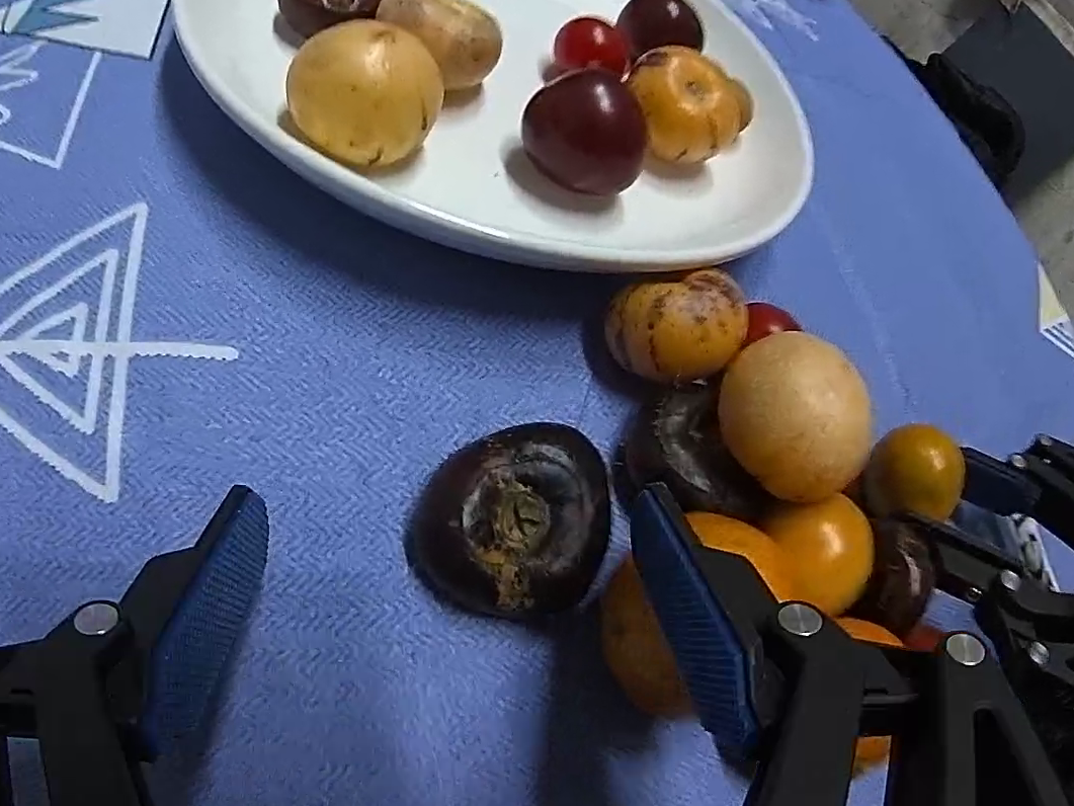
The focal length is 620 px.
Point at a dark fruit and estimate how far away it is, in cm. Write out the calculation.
Pixel: (512, 518)
Opposite edges: (412, 520), (609, 520)
Apparent size = 609 - 412 = 197 px
Real size ≈ 4.4 cm
Depth = focal length * real size / apparent size = 620 * 4.4 / 197 = 13.8 cm
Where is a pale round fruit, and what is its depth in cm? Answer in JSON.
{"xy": [360, 84], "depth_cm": 15.8}
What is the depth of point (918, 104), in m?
0.393
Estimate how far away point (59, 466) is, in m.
0.125
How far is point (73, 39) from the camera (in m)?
0.198
